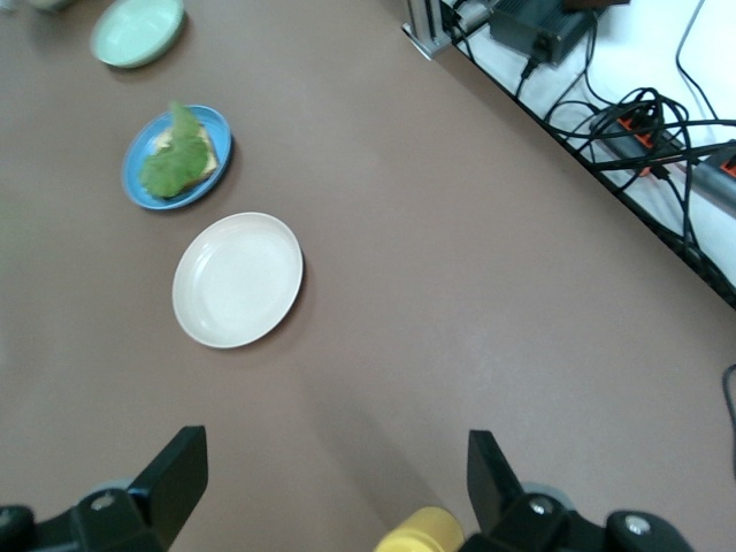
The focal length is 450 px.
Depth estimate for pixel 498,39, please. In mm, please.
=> Pixel 498,39 sits about 672 millimetres away.
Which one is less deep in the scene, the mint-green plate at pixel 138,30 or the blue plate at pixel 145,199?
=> The blue plate sits closer.
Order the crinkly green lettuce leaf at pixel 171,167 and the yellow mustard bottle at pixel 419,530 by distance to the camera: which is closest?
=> The yellow mustard bottle is closer to the camera.
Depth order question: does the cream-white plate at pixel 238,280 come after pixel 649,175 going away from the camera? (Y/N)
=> Y
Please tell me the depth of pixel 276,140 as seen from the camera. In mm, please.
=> 713 millimetres or so.
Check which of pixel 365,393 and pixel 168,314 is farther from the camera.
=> Pixel 168,314 is farther.
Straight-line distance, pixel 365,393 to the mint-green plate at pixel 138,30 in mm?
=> They're about 870 millimetres apart.
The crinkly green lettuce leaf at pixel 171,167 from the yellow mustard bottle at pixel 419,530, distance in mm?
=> About 622 millimetres, straight-line.
